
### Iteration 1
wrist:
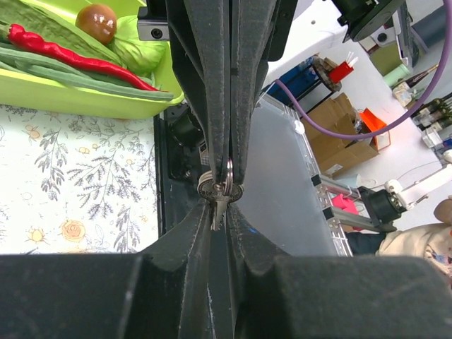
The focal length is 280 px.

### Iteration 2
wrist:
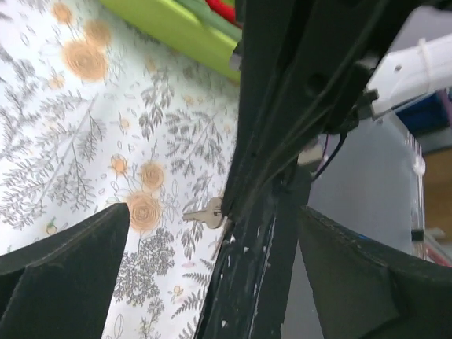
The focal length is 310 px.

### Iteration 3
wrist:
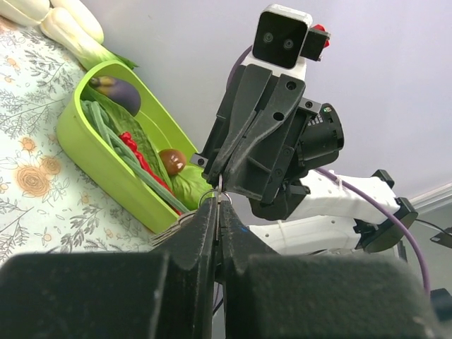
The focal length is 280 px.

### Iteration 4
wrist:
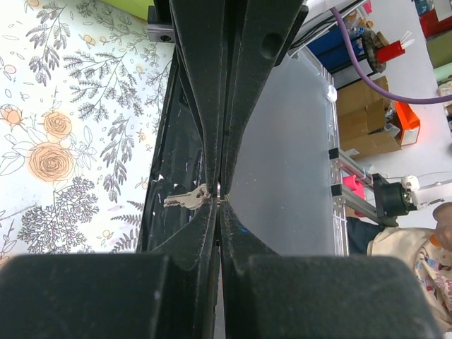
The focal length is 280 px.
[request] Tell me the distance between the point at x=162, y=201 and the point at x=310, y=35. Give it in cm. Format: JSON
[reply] {"answer_cm": 59.1}
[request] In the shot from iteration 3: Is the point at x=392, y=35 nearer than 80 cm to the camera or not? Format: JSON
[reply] {"answer": true}
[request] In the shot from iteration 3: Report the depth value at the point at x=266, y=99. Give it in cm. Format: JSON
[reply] {"answer_cm": 21.2}
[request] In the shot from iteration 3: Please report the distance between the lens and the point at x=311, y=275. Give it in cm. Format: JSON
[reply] {"answer_cm": 3.2}
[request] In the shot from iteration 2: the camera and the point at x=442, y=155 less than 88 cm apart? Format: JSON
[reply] {"answer": false}
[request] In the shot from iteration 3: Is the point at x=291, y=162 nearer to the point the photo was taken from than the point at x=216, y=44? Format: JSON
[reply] {"answer": true}
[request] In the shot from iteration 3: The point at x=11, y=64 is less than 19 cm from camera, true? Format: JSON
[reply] {"answer": false}
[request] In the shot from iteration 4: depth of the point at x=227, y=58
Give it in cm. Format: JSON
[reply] {"answer_cm": 11.2}
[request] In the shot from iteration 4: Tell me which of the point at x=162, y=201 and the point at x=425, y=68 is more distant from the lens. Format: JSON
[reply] {"answer": "point at x=425, y=68"}
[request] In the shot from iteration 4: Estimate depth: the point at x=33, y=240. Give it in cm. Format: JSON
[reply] {"answer_cm": 24.9}
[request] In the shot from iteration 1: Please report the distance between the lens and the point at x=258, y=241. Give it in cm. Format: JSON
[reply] {"answer_cm": 8.9}
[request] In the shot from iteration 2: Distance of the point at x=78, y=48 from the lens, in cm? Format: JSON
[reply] {"answer_cm": 32.2}
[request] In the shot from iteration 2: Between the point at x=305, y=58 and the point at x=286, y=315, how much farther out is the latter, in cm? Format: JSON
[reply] {"answer_cm": 29.4}
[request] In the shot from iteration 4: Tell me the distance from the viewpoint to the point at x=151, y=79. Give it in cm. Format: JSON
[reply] {"answer_cm": 38.6}
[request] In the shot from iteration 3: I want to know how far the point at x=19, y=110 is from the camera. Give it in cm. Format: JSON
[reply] {"answer_cm": 38.4}
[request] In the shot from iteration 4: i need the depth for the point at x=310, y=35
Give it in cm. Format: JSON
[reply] {"answer_cm": 69.2}
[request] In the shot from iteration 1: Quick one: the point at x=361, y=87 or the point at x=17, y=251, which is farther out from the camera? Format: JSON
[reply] {"answer": "point at x=361, y=87"}
